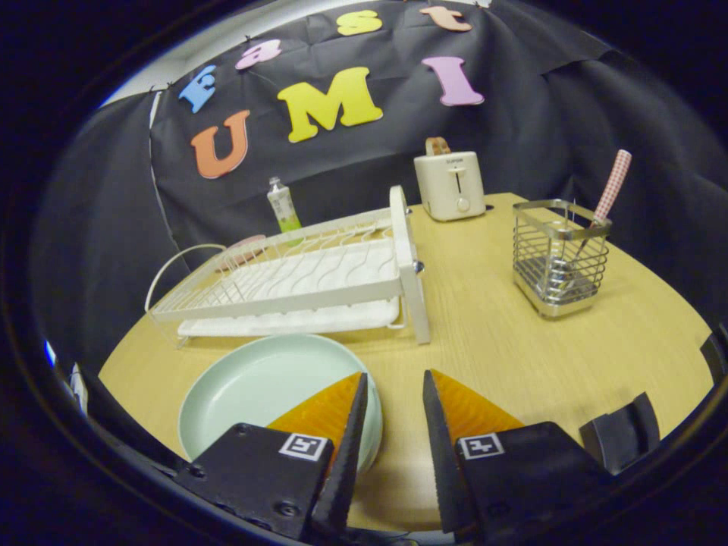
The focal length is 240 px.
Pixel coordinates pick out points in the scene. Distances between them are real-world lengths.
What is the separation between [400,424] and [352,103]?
94.7cm

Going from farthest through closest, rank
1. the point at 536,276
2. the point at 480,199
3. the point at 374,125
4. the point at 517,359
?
the point at 374,125, the point at 480,199, the point at 536,276, the point at 517,359

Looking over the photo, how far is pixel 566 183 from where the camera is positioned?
2.055 ft

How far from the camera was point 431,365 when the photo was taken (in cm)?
17.1

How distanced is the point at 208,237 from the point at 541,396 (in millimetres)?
1131

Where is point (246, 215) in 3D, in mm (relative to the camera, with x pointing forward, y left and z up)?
(845, 463, 252)

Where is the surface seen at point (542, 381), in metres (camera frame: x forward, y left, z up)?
(0.120, -0.122, -0.088)

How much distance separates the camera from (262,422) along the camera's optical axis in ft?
0.504

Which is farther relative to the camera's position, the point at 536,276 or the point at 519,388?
the point at 536,276

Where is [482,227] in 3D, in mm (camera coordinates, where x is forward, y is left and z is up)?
(435, -231, 105)

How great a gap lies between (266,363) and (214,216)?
88.9 cm

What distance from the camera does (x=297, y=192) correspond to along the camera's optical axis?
808mm

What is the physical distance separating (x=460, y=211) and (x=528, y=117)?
2.094ft

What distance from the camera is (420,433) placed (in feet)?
0.388

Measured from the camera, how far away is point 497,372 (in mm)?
144

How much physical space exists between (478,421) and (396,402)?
0.082 metres

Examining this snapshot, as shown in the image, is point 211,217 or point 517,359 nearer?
point 517,359

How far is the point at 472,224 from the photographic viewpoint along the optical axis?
473 millimetres

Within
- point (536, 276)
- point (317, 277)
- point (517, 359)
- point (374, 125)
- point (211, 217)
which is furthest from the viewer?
point (211, 217)

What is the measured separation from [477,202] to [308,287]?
38.1cm

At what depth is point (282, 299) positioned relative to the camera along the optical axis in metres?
0.200

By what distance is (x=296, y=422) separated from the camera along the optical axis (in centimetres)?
8.5
